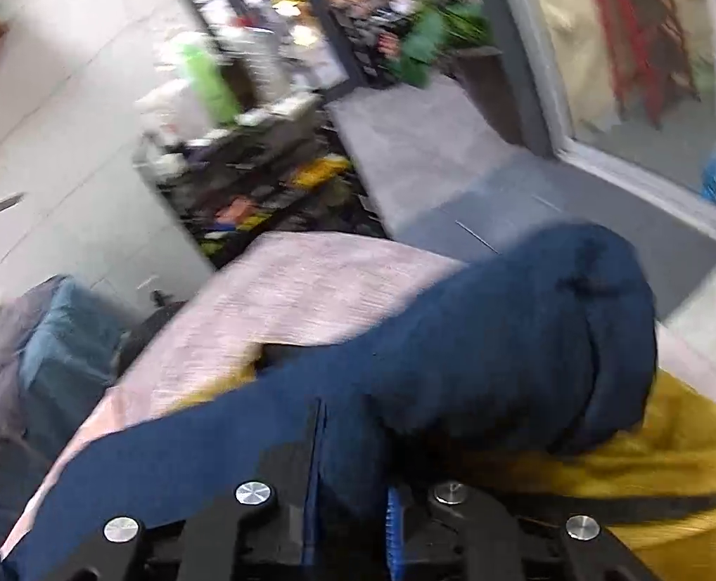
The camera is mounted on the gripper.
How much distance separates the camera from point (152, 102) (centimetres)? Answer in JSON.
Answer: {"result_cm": 80.4}
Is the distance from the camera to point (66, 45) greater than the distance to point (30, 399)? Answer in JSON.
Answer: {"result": true}
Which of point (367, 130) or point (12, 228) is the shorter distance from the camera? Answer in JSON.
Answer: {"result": "point (12, 228)"}
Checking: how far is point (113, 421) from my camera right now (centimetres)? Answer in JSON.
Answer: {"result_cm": 47.3}
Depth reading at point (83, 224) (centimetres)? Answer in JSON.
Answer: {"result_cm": 122.5}
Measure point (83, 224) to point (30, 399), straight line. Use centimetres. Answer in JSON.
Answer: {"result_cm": 67.4}
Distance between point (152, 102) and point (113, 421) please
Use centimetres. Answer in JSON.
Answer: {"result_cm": 67.7}
